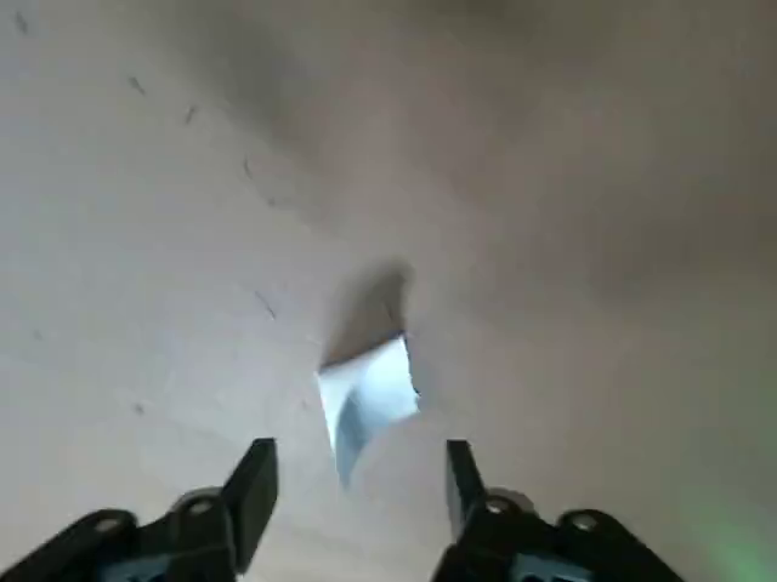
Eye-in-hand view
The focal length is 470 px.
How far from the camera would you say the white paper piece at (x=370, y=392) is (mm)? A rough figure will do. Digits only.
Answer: 239
